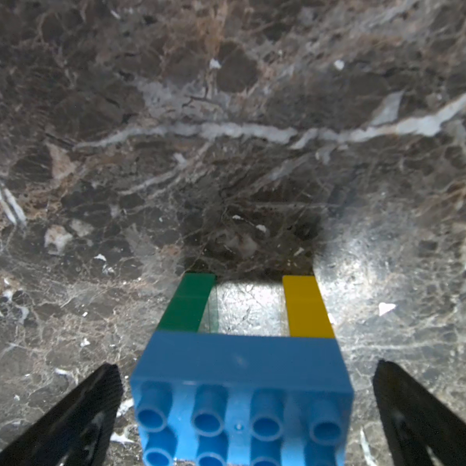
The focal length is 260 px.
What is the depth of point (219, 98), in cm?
10.4
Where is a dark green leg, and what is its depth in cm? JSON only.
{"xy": [188, 306], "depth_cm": 10.5}
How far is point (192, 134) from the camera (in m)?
0.109
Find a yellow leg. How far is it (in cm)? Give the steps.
Pixel: (307, 308)
Endpoints: (286, 310), (325, 304)
Apparent size = √((325 - 286)² + (310 - 304)²) = 39 px
Physical size ≈ 1.5 cm
Distance from the camera = focal length × physical size / apparent size = 260 × 1.5 / 39 = 10.0 cm
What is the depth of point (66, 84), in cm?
10.7
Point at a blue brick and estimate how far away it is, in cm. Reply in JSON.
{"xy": [241, 363], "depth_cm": 7.9}
